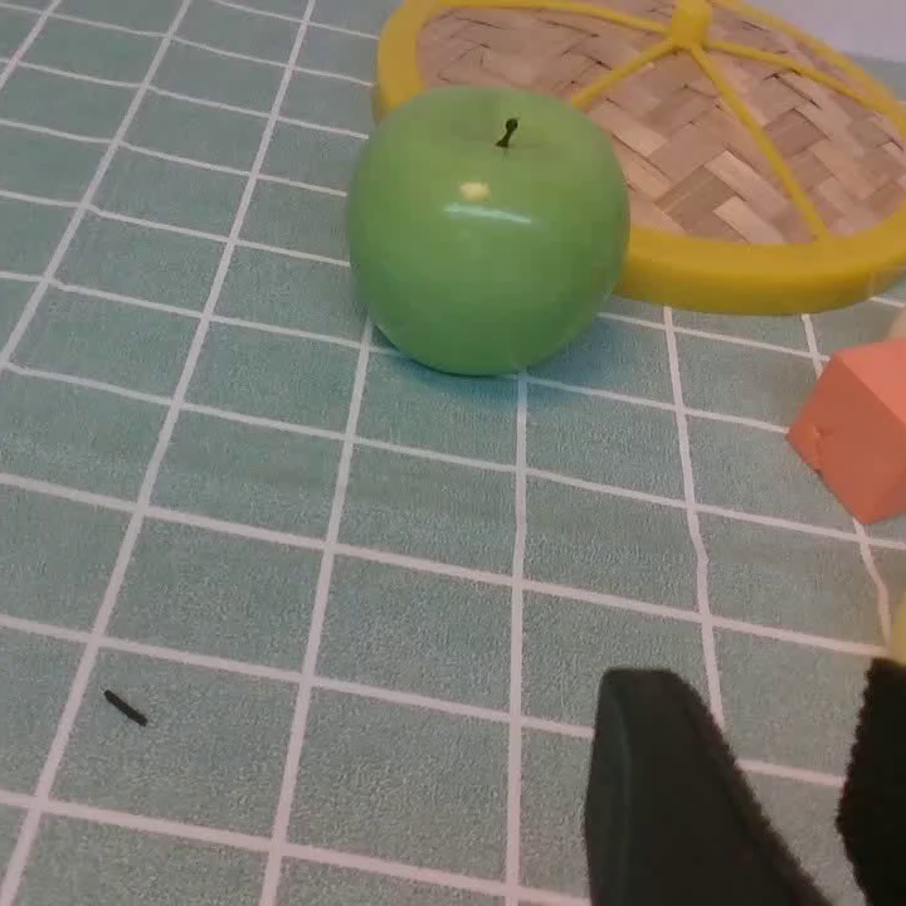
Question: Hauling the orange cube at pixel x=897, y=429 over to the glossy green apple, which side of the orange cube at pixel x=897, y=429 is the leading side, right or left?
1. right 2. left
Answer: 2

Question: If a printer prints this photo starting from its bottom edge, which of the orange cube at pixel x=897, y=429 or the glossy green apple gets printed first?
1. the glossy green apple 2. the orange cube
Answer: 2

Question: To push the orange cube at pixel x=897, y=429 off the farther of the photo's left and right edges, which side of it do I poke, right or left?
1. left 2. right
Answer: 2

Question: Scanning this photo from top to bottom, which do you reach first, the orange cube at pixel x=897, y=429 or the glossy green apple?
1. the glossy green apple 2. the orange cube
Answer: 1

